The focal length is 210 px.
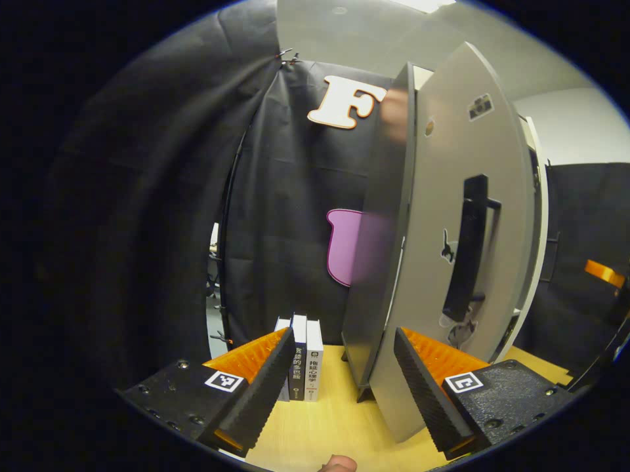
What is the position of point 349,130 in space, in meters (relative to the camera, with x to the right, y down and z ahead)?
(0.109, -0.428, 0.656)

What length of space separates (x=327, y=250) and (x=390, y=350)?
439 millimetres

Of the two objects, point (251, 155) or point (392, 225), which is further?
point (251, 155)

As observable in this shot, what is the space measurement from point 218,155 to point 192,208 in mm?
195

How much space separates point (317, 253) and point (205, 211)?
0.40 metres

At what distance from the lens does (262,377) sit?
0.266 feet

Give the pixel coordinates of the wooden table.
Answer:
(321, 426)

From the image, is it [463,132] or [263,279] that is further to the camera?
[263,279]

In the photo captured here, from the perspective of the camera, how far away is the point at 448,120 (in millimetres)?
235

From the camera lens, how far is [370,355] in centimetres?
36.7

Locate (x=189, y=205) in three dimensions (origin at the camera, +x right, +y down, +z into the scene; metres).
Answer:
(-0.364, -0.098, 0.521)

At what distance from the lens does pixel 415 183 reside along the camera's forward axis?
335mm

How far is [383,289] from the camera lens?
1.179ft

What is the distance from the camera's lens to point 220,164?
1.854ft

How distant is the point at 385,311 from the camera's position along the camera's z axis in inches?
13.87

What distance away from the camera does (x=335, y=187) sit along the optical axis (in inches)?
26.92

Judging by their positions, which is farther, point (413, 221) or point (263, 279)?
point (263, 279)

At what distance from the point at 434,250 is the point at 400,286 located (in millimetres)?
113
